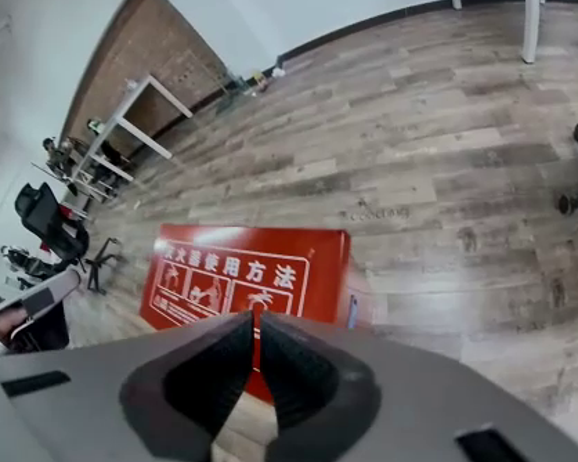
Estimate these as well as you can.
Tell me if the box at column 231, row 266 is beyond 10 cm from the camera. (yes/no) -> Yes.
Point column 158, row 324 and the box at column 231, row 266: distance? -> 18.9 cm.
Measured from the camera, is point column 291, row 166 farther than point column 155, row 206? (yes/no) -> No.
